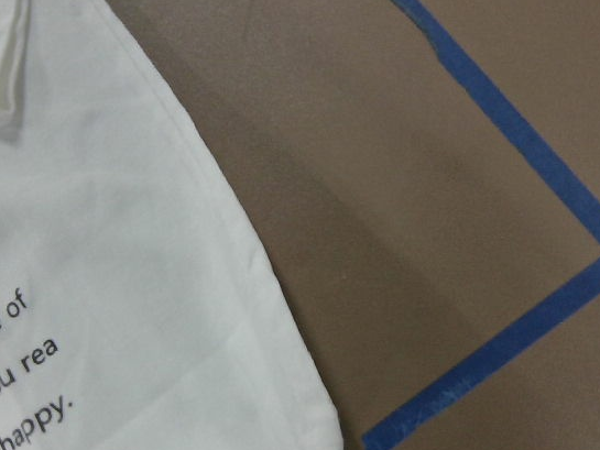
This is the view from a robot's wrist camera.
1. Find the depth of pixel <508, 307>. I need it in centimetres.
Roughly 19.0cm from the viewpoint.
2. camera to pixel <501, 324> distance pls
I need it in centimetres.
Around 18.9cm.
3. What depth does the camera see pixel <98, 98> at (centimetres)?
It's about 21.6cm away.
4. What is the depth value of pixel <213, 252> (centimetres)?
I'd say 20.0cm.
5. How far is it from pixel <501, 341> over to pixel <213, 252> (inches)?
Looks like 4.5in.
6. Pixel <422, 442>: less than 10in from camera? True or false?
True
